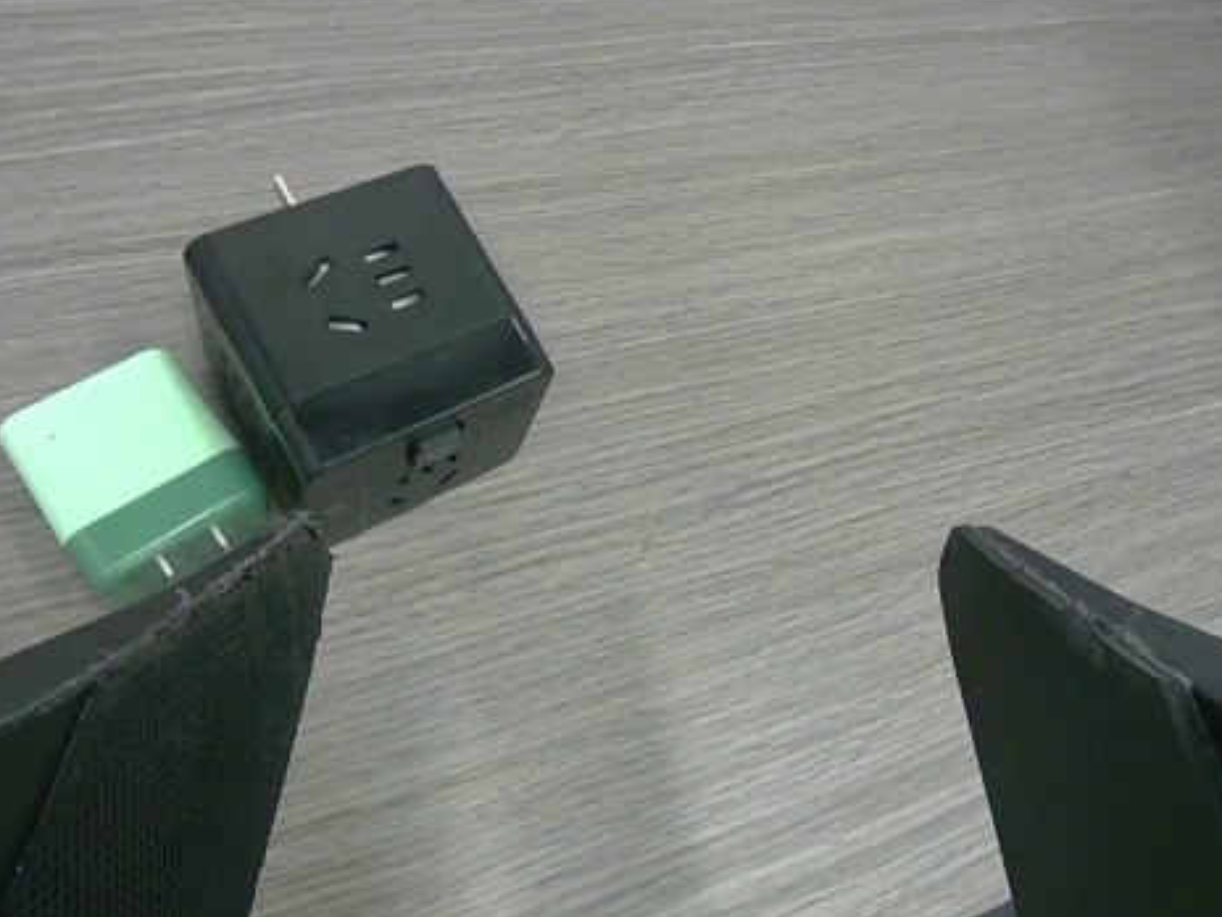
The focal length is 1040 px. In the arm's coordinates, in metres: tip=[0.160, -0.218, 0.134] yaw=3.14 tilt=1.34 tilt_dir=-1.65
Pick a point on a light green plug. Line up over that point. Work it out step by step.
Light green plug: at (138, 483)
Spot straight below the gripper: (502, 710)
Offset right in the image ≈ -0.086 m
Offset up in the image ≈ 0.039 m
Image right, in the arm's axes = (cos(yaw), sin(yaw)) = (cos(3.14), sin(3.14)) = (-1.000, 0.002)
Image up, in the arm's axes = (-sin(yaw), cos(yaw)) = (-0.002, -1.000)
Move = offset right × image right + offset up × image up = -0.086 × (-1.000, 0.002) + 0.039 × (-0.002, -1.000) = (0.086, -0.039) m
Goal = tip + move = (0.160, -0.218) + (0.086, -0.039) = (0.246, -0.257) m
Length of the move = √(0.086² + (-0.039)²) = 0.094 m
Lined up to begin with (within 0.02 m)? 0.094 ≥ 0.02, so no
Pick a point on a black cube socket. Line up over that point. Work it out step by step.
Black cube socket: at (364, 346)
Spot straight below the gripper: (502, 710)
Offset right in the image ≈ -0.043 m
Offset up in the image ≈ 0.062 m
Image right, in the arm's axes = (cos(yaw), sin(yaw)) = (cos(3.14), sin(3.14)) = (-1.000, 0.002)
Image up, in the arm's axes = (-sin(yaw), cos(yaw)) = (-0.002, -1.000)
Move = offset right × image right + offset up × image up = -0.043 × (-1.000, 0.002) + 0.062 × (-0.002, -1.000) = (0.043, -0.062) m
Goal = tip + move = (0.160, -0.218) + (0.043, -0.062) = (0.203, -0.280) m
Length of the move = √(0.043² + (-0.062)²) = 0.075 m
Lined up to begin with (within 0.02 m)? 0.075 ≥ 0.02, so no
